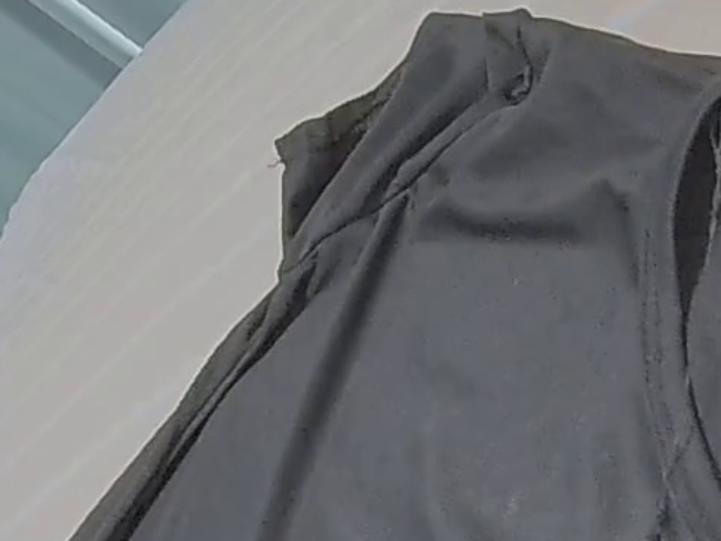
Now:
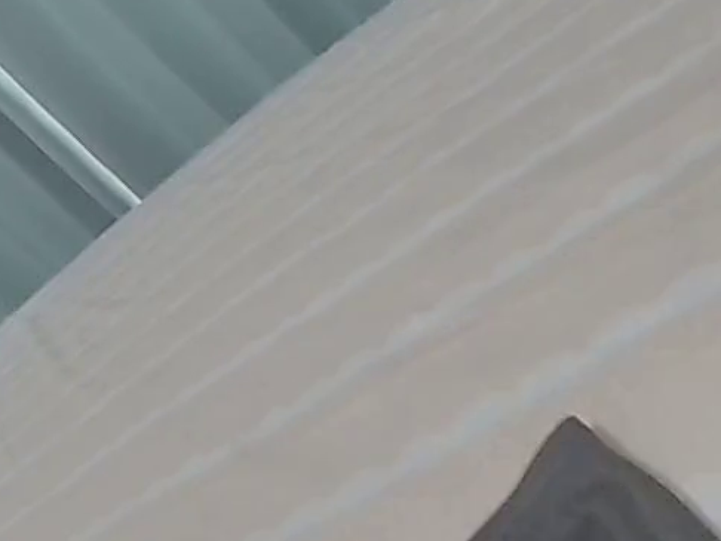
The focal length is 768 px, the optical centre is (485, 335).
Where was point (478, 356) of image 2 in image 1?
[393, 19]
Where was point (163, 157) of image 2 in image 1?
[162, 12]
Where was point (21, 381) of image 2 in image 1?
[74, 188]
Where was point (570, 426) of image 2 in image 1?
[431, 20]
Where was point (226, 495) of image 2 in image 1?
[251, 143]
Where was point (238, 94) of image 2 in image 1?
out of view
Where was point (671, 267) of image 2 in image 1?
out of view
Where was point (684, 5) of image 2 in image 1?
out of view
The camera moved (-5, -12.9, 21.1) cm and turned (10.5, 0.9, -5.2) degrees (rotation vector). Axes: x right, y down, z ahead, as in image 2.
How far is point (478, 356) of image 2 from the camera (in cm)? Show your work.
In image 1: (393, 19)
Lens distortion: too large to triangulate
Estimated depth ≈ 29.6 cm
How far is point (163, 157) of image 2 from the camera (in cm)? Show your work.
In image 1: (162, 12)
Lens distortion: too large to triangulate
Estimated depth ≈ 136.9 cm
